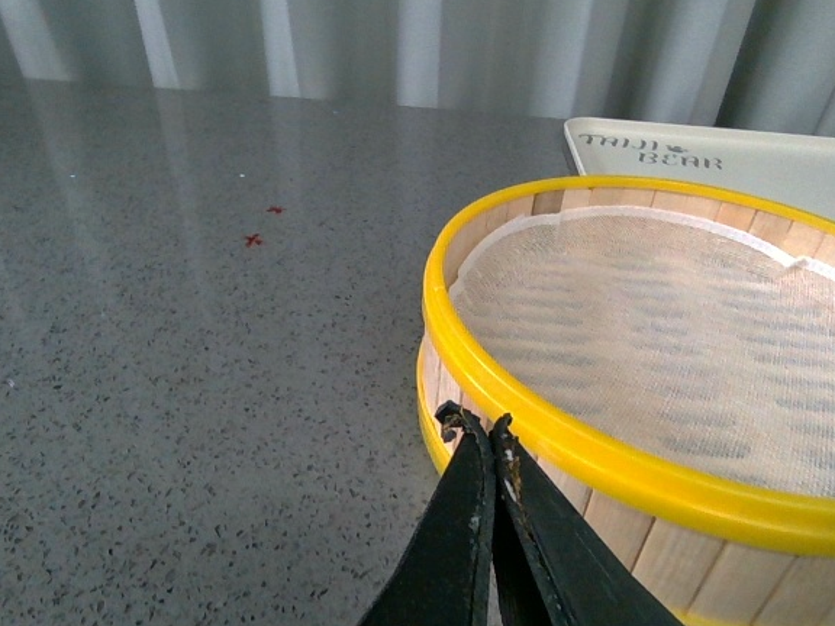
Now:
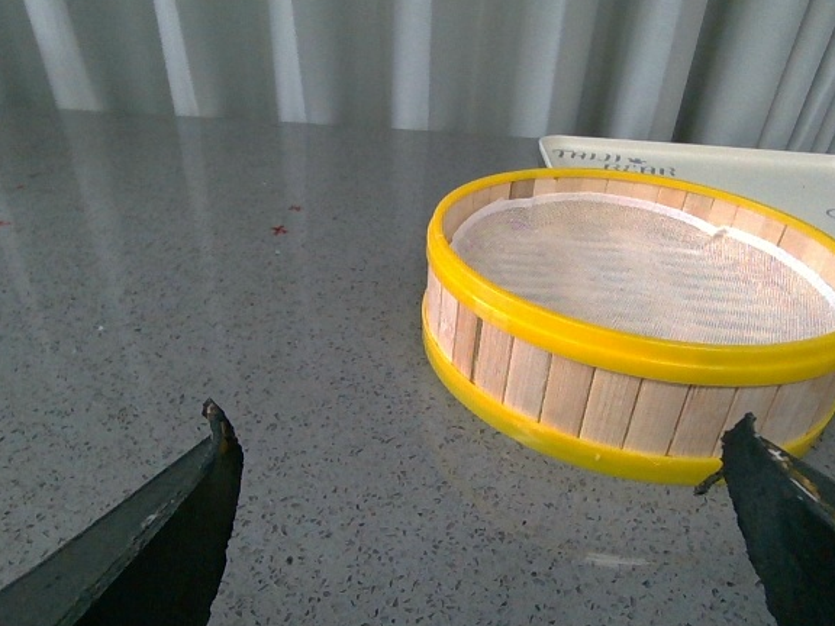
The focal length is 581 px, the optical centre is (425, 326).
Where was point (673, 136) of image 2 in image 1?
[718, 115]
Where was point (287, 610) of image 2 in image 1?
out of view
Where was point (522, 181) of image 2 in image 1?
[548, 193]
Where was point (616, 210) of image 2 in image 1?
[664, 229]
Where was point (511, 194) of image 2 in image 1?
[533, 209]
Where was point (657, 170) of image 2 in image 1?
[701, 161]
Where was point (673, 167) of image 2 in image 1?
[720, 158]
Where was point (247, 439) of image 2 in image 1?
[173, 571]
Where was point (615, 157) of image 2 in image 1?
[651, 144]
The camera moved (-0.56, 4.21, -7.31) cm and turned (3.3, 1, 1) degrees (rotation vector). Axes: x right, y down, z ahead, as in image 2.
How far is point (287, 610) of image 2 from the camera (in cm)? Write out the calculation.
Match in image 1: out of view, so can't triangulate
Depth by eye ≈ 18.7 cm
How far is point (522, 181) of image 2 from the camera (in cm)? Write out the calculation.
Match in image 1: (548, 193)
Lens distortion: small
Corrected for the turn = (548, 193) rotated by (-3.3, -1, -1) degrees = (534, 226)
Disparity in y = 226 - 181 = 45 px
Pixels from centre = 226 - 326 = -100 px
Depth = (focal length · move down - pixels from centre · move ahead) / disparity = (581 · 4.21 - (-100) · (-7.31)) / 45 = (2446.01 - 731) / 45 = 1715.01 / 45 = 38.1 cm
